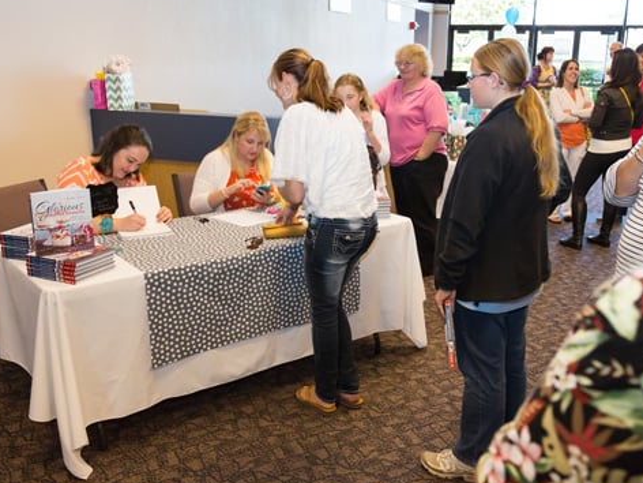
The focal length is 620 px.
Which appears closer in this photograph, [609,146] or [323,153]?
[323,153]

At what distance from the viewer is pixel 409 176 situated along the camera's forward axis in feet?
13.1

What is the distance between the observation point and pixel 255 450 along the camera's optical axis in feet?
7.53

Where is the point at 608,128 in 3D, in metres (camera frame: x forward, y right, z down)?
(4.34, 2.06, -0.81)

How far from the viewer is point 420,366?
296 cm

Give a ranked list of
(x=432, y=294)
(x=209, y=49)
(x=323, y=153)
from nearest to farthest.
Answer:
(x=323, y=153) < (x=432, y=294) < (x=209, y=49)

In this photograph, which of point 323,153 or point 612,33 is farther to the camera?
point 612,33

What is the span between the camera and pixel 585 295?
387 centimetres

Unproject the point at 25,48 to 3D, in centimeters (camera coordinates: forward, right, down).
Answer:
(367, -169, -110)

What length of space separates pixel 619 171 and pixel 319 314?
117 cm

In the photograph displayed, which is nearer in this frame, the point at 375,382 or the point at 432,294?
the point at 375,382

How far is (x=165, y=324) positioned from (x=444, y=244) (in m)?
1.05

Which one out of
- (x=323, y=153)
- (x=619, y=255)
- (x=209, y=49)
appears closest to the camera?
(x=619, y=255)

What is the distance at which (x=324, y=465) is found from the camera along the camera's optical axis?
86.9 inches

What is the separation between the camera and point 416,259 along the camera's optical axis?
2.98 metres

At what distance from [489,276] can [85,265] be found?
1.31 meters

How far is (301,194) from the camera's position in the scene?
2231 mm

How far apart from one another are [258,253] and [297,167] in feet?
1.45

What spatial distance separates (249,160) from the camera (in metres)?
3.14

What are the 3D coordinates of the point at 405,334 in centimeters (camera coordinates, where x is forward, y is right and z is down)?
(330, 45, 50)

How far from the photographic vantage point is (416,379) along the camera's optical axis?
111 inches

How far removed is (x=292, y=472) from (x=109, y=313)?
832mm

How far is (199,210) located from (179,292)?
95 centimetres
